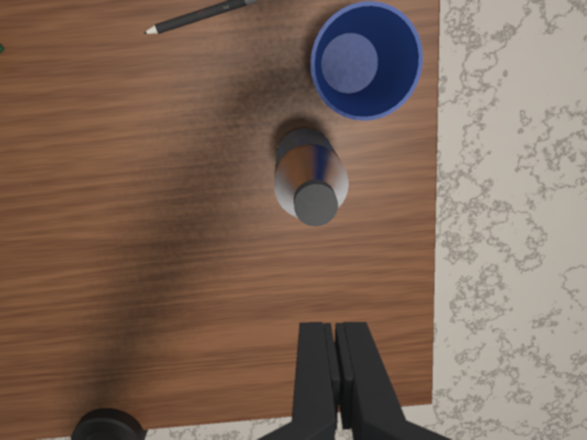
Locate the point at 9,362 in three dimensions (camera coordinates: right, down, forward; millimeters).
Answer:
(-352, 177, 540)

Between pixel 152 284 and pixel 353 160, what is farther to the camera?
pixel 152 284

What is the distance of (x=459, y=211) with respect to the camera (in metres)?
1.15

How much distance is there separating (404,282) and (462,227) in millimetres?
733

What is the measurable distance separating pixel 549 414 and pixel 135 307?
1.44 meters

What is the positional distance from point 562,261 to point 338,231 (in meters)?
1.01

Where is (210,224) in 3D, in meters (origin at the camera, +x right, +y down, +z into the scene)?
(-0.092, 0.005, 0.484)

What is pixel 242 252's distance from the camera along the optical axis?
1.630 ft

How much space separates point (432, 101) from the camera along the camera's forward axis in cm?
44.5

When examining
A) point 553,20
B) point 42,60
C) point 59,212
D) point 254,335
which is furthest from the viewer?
point 553,20

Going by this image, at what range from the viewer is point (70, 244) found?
19.25 inches

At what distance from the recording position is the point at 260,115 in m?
0.45

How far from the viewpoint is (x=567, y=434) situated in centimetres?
142.3

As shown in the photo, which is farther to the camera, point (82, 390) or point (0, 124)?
point (82, 390)

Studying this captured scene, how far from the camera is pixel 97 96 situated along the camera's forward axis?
436mm

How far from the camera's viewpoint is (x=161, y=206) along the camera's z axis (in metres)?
0.48

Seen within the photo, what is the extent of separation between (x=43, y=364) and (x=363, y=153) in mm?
467
